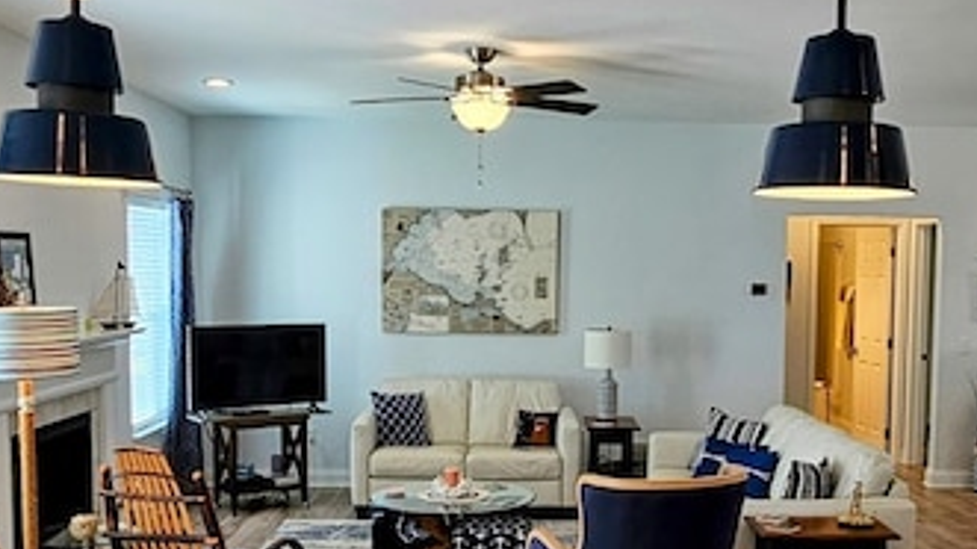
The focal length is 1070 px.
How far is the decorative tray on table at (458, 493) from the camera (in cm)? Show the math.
Endpoints: (417, 494), (490, 492)
Actual size: about 37.5 cm
Size in pixels = sqrt((490 - 417)^2 + (494 - 492)^2) = 73 px
Distance from the camera = focal length * actual size / size in pixels = 1070 * 37.5 / 73 = 549.7 cm
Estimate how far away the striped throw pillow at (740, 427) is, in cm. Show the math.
Endpoints: (708, 423), (767, 433)
Actual size: about 35.5 cm
Size in pixels = sqrt((767 - 708)^2 + (433 - 423)^2) = 60 px
Distance from the camera = focal length * actual size / size in pixels = 1070 * 35.5 / 60 = 633.1 cm
